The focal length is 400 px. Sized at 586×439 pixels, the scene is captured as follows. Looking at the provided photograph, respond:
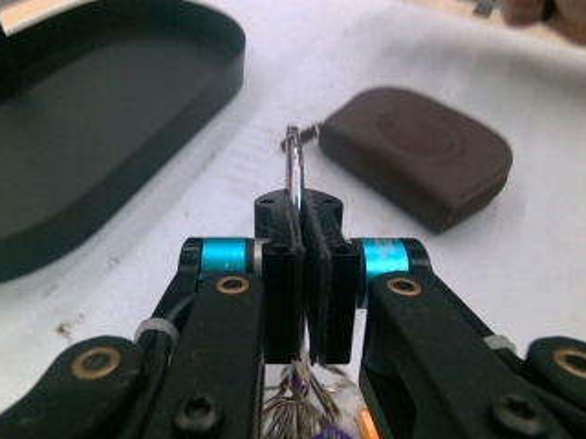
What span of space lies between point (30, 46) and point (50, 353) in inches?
9.54

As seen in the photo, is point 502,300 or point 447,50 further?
point 447,50

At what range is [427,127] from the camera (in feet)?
0.865

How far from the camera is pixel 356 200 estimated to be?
0.249 m

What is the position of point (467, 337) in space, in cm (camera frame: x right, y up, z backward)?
(2.6, -1.8, -6.3)

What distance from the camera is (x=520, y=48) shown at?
42.8 centimetres

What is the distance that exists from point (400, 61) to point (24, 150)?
320 millimetres

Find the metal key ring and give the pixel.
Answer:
(293,165)

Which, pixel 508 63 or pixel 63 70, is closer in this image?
pixel 63 70

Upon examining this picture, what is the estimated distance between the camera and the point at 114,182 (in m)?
0.203

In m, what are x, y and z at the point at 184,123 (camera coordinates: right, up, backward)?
(-0.069, 0.061, -0.247)

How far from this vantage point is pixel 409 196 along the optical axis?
0.238 meters

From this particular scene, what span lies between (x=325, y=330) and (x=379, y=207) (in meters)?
0.170

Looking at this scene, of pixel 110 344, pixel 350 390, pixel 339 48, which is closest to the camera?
pixel 110 344

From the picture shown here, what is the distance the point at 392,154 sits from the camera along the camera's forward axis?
0.240m

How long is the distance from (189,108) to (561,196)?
0.252 m

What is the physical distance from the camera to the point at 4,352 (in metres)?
0.160

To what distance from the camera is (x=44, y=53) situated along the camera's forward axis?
0.296 m
